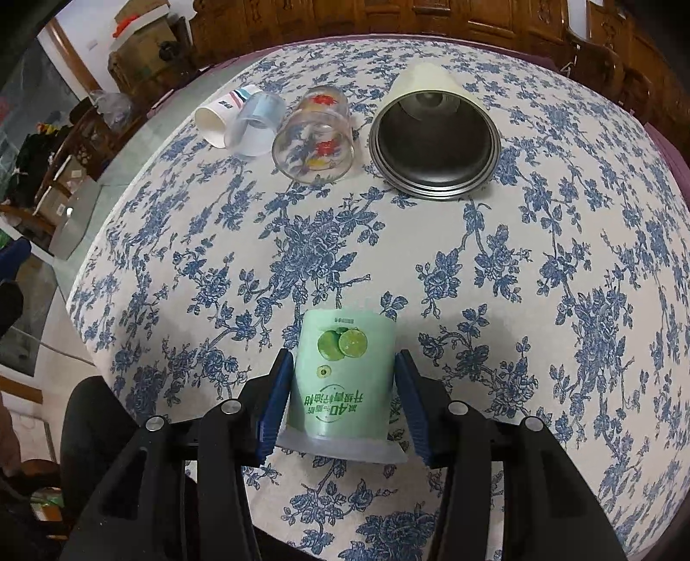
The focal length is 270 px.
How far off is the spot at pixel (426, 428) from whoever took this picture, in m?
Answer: 0.070 metres
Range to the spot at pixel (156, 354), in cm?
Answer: 18.8 centimetres
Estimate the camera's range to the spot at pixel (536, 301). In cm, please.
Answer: 14.4 centimetres
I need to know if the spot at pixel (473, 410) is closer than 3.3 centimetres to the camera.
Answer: no
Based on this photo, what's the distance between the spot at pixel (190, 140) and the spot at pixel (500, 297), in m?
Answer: 0.469 metres
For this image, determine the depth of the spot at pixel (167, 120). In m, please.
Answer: 0.461 metres
